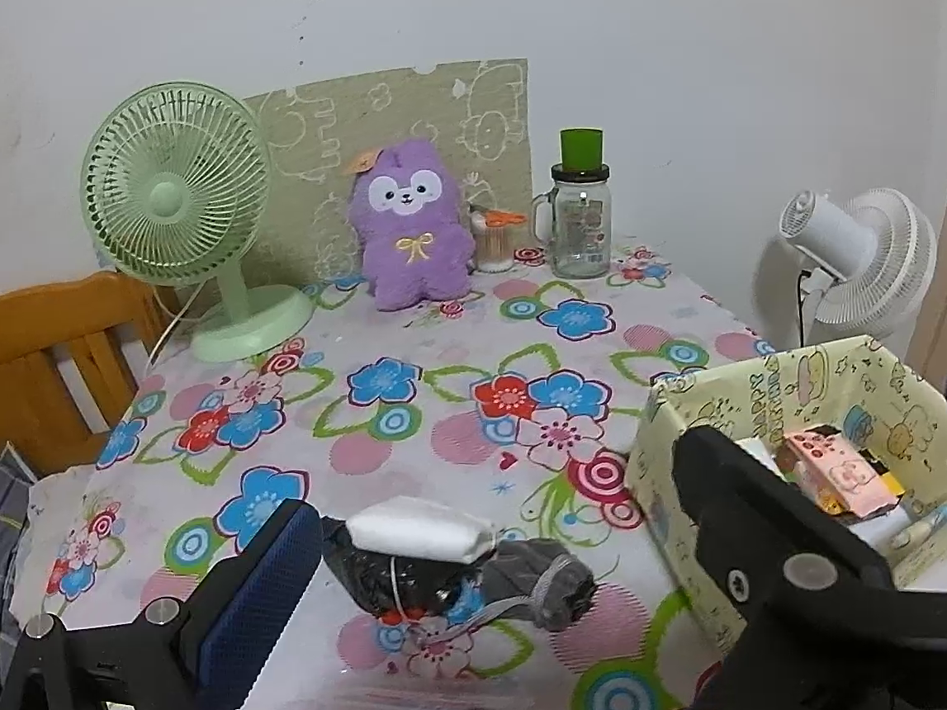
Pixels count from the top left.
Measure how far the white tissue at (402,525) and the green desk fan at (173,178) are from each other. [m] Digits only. 0.388
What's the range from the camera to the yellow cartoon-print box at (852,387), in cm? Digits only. 33.3
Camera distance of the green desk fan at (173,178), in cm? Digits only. 36.7
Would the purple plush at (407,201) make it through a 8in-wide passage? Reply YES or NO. YES.
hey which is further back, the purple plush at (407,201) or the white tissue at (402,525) purple plush
